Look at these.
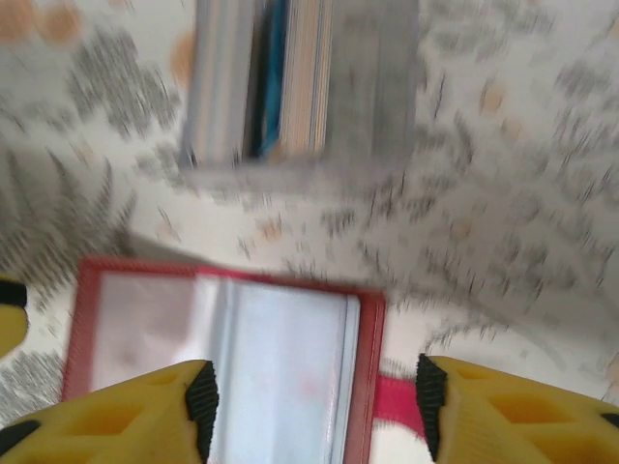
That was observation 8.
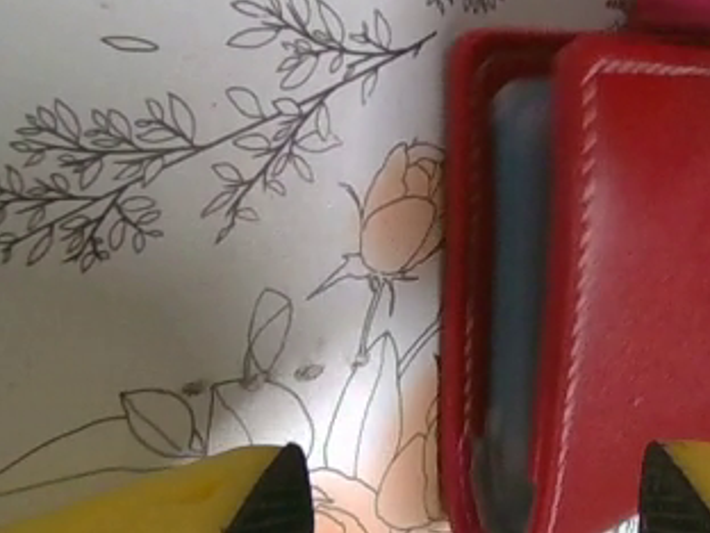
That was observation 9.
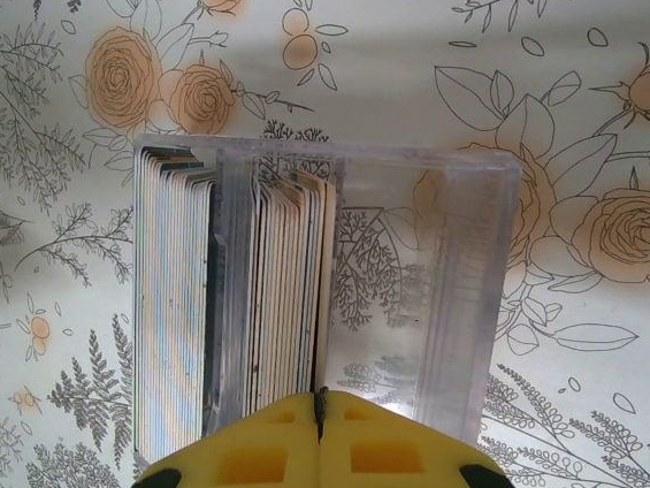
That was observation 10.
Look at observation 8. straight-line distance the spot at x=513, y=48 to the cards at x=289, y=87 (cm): 12.7
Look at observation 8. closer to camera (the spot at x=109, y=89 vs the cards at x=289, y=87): cards at x=289, y=87
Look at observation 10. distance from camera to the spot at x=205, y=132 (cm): 16.8
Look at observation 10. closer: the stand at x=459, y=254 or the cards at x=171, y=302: cards
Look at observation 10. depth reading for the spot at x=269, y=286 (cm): 10.3
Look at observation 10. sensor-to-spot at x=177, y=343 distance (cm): 11.8
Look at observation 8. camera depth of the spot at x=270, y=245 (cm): 20.3
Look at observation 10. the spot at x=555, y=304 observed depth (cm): 13.3
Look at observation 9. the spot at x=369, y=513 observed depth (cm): 12.8
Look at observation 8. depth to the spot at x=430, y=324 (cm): 18.4
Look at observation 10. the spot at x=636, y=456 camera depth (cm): 13.1
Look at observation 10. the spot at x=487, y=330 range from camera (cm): 14.1
